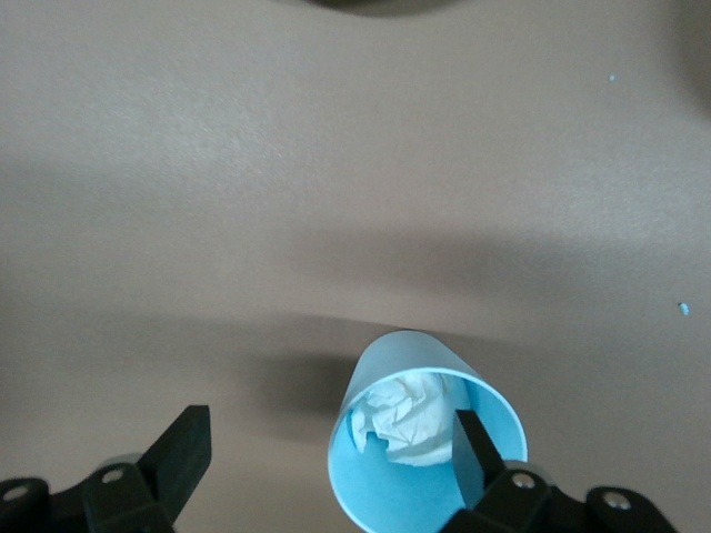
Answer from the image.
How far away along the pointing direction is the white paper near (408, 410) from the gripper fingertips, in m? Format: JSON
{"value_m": 0.042}
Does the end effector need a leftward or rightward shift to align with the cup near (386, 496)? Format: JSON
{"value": "right"}
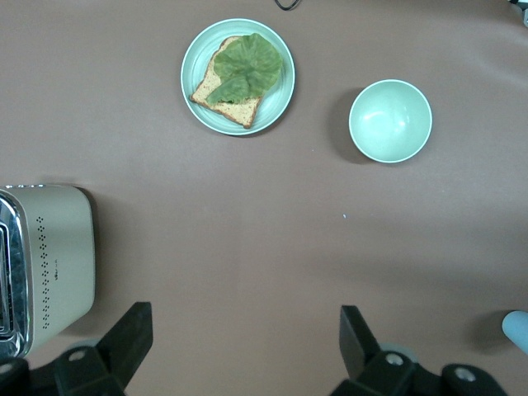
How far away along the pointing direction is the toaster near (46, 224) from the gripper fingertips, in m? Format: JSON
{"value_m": 0.308}
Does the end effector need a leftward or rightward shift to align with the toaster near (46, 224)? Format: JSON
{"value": "left"}
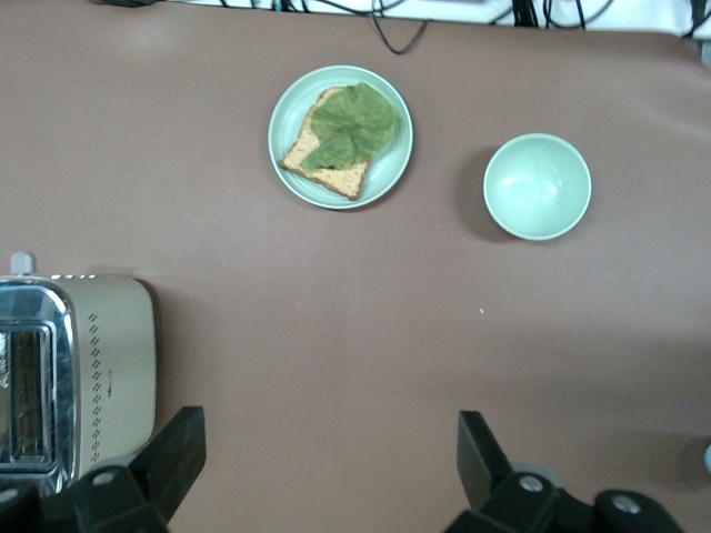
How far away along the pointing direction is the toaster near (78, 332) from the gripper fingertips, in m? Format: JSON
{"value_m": 0.299}
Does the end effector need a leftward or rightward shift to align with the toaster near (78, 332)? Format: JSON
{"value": "left"}
